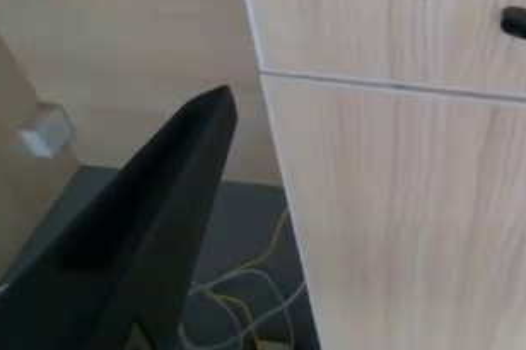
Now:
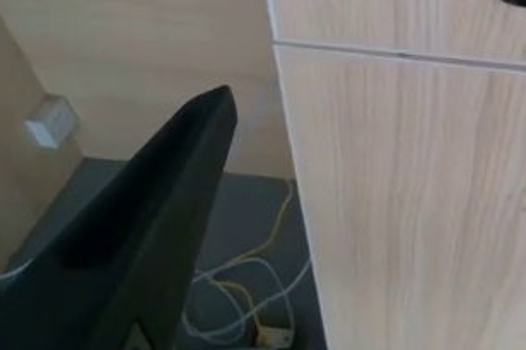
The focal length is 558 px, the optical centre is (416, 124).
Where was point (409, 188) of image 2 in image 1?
[407, 218]
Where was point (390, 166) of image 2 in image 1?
[387, 196]
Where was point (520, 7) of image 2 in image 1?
[524, 39]
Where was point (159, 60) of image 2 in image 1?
[156, 69]
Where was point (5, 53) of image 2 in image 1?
[0, 62]
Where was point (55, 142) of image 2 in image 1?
[50, 151]
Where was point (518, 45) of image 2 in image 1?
[523, 77]
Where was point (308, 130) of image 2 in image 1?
[299, 160]
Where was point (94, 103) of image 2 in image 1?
[92, 111]
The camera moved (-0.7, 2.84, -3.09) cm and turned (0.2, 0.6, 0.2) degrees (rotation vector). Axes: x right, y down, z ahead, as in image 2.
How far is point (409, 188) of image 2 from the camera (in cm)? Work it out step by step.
In image 1: (407, 218)
Lens distortion: small
Corrected for the turn = (407, 218) rotated by (-0.2, -0.6, -0.2) degrees = (401, 220)
Disparity in y = 220 - 188 = 32 px
Pixels from centre = 220 - 124 = 96 px
Depth = (focal length * move down - pixels from centre * move ahead) / disparity = (558 * 2.84 - 96 * (-3.09)) / 32 = (1584.72 - (-296.64)) / 32 = 1881.36 / 32 = 58.8 cm
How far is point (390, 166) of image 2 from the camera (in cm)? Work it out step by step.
In image 1: (387, 196)
Lens distortion: small
Corrected for the turn = (387, 196) rotated by (-0.2, -0.6, -0.2) degrees = (381, 198)
Disparity in y = 198 - 166 = 32 px
Pixels from centre = 198 - 124 = 74 px
Depth = (focal length * move down - pixels from centre * move ahead) / disparity = (558 * 2.84 - 74 * (-3.09)) / 32 = (1584.72 - (-228.66)) / 32 = 1813.38 / 32 = 56.7 cm
